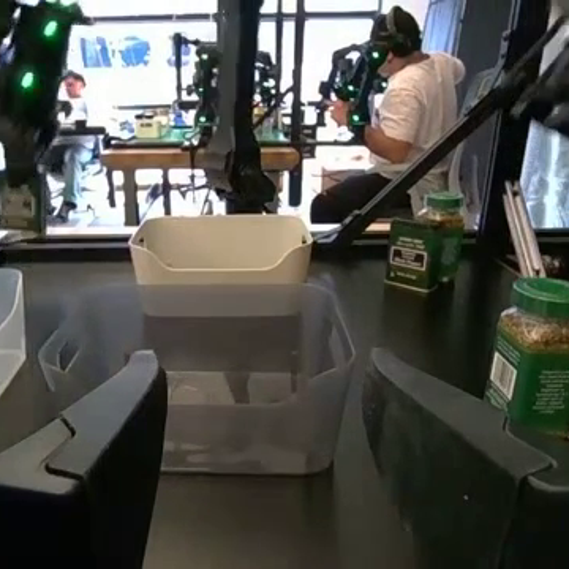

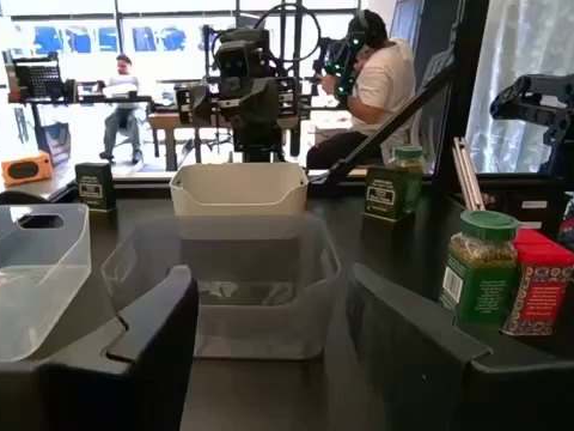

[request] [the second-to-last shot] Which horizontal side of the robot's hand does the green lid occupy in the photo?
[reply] right
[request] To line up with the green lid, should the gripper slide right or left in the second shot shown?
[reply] right
